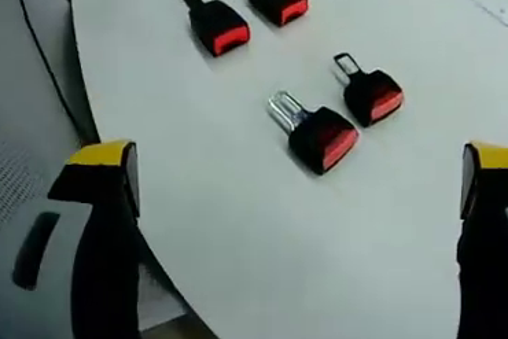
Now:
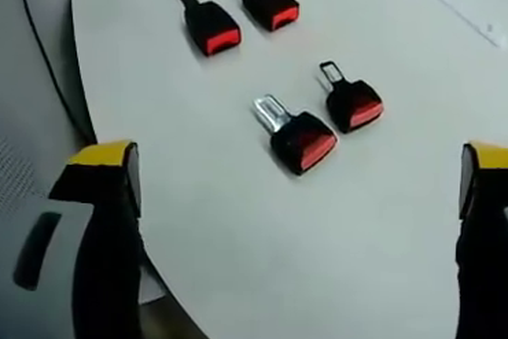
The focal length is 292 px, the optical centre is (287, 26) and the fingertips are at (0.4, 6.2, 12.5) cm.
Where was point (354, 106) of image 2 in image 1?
[374, 98]
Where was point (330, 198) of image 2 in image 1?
[355, 196]
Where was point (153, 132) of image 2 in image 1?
[160, 137]
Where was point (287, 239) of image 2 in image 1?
[312, 243]
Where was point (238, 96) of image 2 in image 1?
[250, 95]
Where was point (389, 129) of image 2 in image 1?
[411, 120]
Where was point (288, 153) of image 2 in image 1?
[308, 152]
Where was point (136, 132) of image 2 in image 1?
[139, 136]
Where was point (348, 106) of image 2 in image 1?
[367, 98]
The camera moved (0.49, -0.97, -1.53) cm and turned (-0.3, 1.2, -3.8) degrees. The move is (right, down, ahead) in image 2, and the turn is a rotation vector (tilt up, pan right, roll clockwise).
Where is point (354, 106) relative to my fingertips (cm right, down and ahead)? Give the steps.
Match in image 1: (374, 98)
Lens distortion: small
With the camera's turn undone = (374, 98) rotated by (0.3, -1.2, 3.8) degrees = (362, 101)
Shift in x = 362 − 354 = 8 px, too small to triangulate
Depth ≈ 29.8 cm
Right of the camera ≈ 7.2 cm
Down from the camera ≈ 8.5 cm
From the fingertips = (right, down, depth) − fingertips = (7.2, 8.5, 29.8) − (0.4, 6.2, 12.5) = (6.8, 2.3, 17.3) cm
Is that point where the fingertips would close? no
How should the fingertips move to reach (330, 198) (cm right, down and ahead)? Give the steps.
Match in image 1: (355, 196)
Lens distortion: too large to triangulate
Depth ≈ 24.5 cm
Right of the camera ≈ 4.1 cm
Down from the camera ≈ 16.6 cm
From the fingertips = (right, down, depth) − fingertips = (4.1, 16.6, 24.5) − (0.4, 6.2, 12.5) = (3.7, 10.4, 12.0) cm
Is that point where the fingertips would close? no
